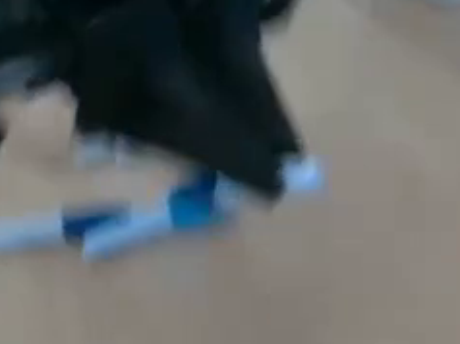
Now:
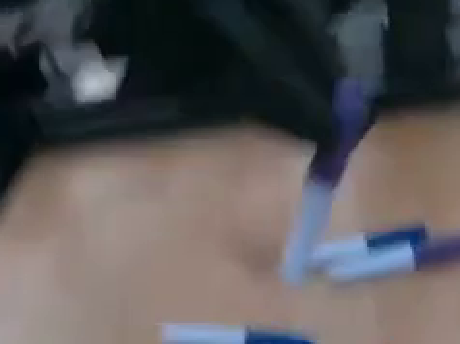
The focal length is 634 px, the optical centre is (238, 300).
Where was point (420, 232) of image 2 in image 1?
hidden
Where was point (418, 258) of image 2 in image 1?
hidden
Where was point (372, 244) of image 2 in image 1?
hidden
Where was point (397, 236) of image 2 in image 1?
hidden
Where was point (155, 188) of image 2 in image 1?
out of view
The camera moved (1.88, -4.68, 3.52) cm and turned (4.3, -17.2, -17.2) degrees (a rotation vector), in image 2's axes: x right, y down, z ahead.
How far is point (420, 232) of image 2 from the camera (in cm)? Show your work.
Match in image 1: hidden, so can't triangulate
Depth by eye ~ 37.0 cm
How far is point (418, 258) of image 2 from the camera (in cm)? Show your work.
Match in image 1: hidden, so can't triangulate
Depth by eye ~ 36.0 cm
